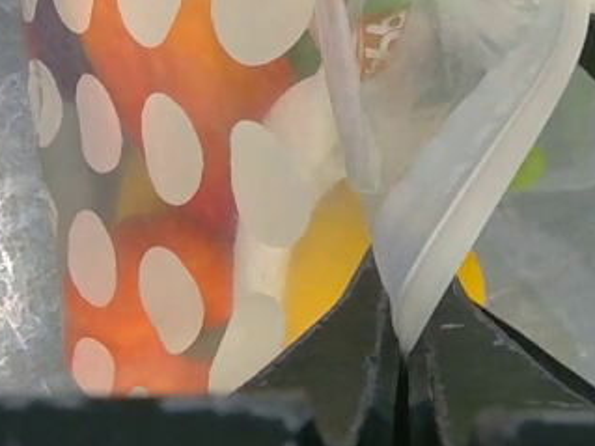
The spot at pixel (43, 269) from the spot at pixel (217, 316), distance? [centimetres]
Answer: 18.2 centimetres
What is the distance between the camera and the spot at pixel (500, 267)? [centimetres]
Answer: 40.6 centimetres
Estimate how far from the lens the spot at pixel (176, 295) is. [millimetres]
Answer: 216 millimetres
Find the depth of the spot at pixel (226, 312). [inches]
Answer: 7.8 inches
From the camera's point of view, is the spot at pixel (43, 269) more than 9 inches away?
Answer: yes
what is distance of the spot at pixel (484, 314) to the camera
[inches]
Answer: 4.1 inches
